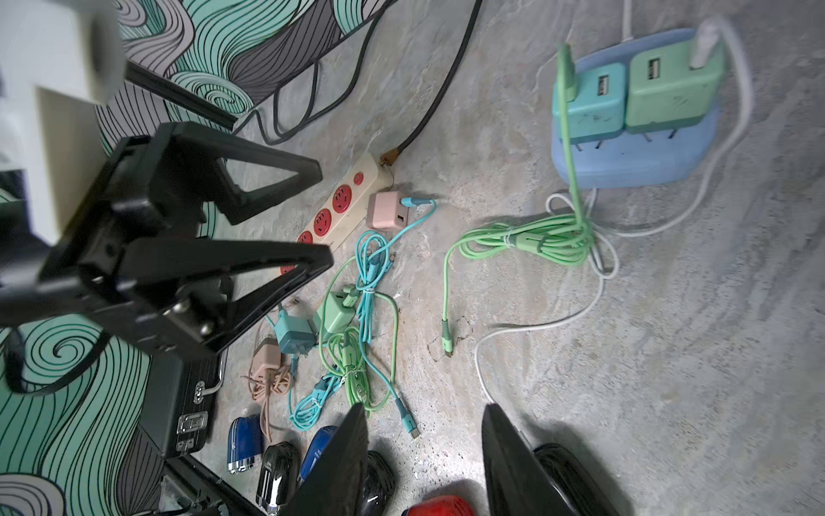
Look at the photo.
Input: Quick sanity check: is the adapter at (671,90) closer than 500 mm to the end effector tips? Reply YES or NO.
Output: YES
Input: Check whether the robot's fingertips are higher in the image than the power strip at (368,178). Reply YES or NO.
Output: NO
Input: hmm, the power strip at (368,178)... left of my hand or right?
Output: left
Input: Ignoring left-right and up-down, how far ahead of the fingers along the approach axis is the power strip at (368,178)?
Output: 30.5 cm
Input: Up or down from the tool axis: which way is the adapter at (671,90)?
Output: up
